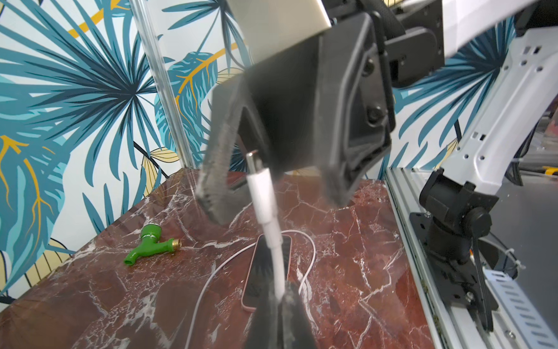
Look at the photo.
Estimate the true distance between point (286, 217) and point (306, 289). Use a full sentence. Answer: Measured point to point, point (286, 217) and point (306, 289) are 18.3 cm apart.
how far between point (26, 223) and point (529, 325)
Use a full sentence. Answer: The actual distance between point (26, 223) and point (529, 325) is close to 87.1 cm.
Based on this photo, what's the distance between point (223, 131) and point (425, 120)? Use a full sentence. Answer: Between point (223, 131) and point (425, 120), the distance is 67.8 cm.
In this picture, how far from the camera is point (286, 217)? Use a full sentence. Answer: The depth of point (286, 217) is 53.1 cm.
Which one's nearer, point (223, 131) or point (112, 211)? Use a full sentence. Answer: Depth-wise, of point (223, 131) and point (112, 211), the nearer is point (223, 131).
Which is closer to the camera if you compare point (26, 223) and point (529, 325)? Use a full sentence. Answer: From the camera's viewpoint, the closer of point (26, 223) and point (529, 325) is point (529, 325).
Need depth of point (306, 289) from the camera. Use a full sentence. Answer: The camera sees point (306, 289) at a depth of 37.3 cm.
